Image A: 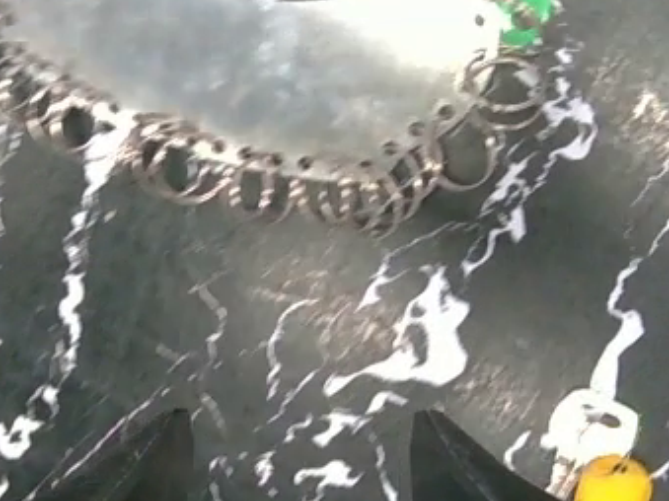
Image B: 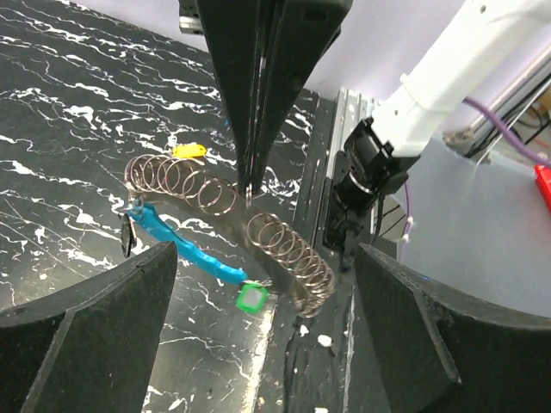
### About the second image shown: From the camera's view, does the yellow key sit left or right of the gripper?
left

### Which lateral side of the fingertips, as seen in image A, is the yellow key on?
right

